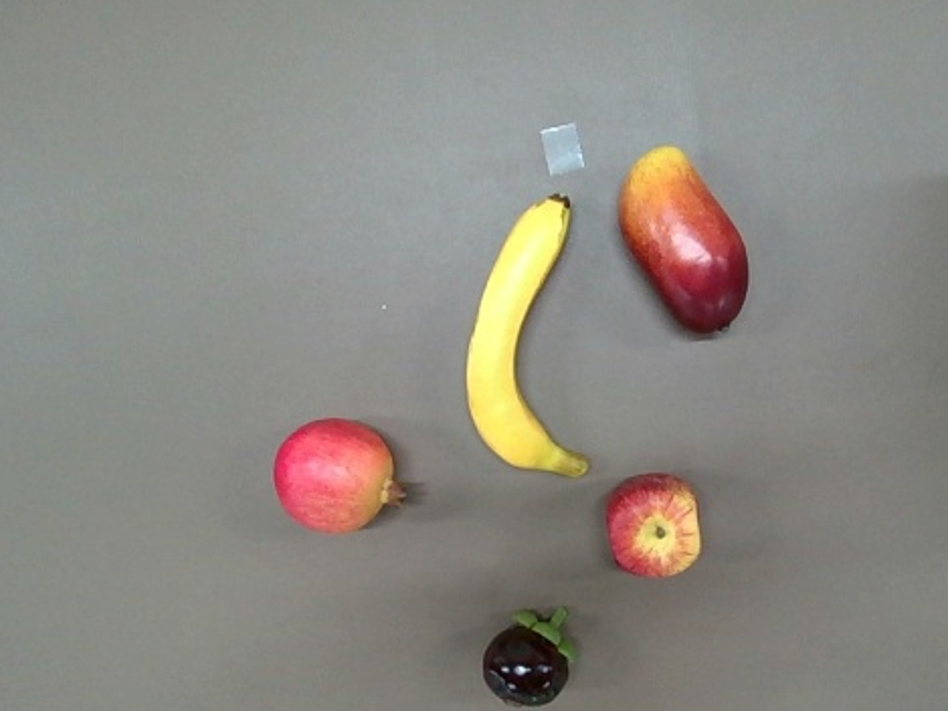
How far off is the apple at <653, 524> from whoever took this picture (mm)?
511 mm
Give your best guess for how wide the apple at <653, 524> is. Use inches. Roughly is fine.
2 in
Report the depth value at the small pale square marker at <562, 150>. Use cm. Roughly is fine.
52 cm
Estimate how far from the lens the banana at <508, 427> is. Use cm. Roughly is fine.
53 cm
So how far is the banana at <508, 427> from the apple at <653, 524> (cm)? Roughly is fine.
12 cm
